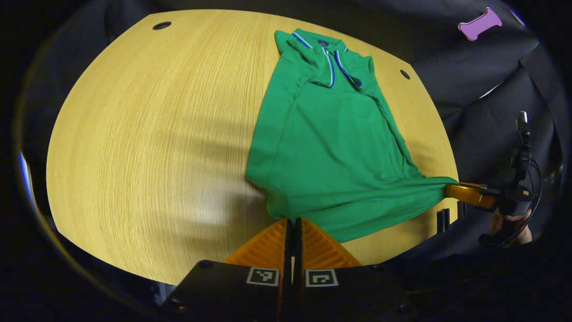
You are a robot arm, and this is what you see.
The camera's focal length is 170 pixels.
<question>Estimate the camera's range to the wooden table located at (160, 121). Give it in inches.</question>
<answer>7.6</answer>
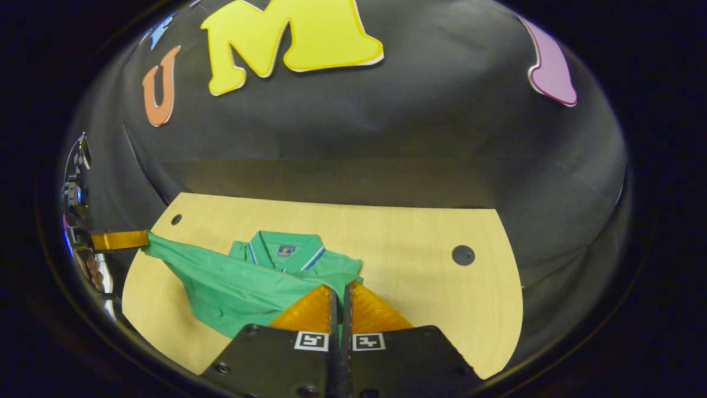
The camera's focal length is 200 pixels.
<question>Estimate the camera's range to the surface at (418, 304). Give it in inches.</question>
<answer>11.1</answer>
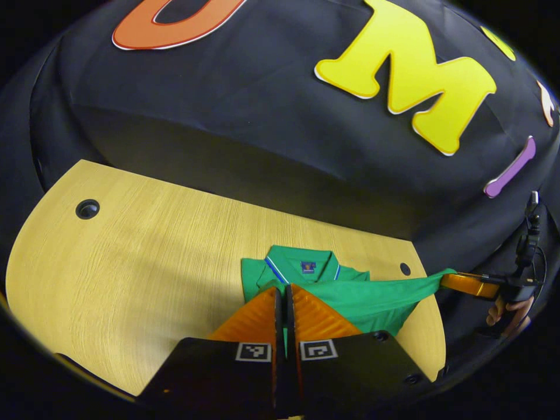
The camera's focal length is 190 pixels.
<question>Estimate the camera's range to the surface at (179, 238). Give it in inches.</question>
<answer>11.0</answer>
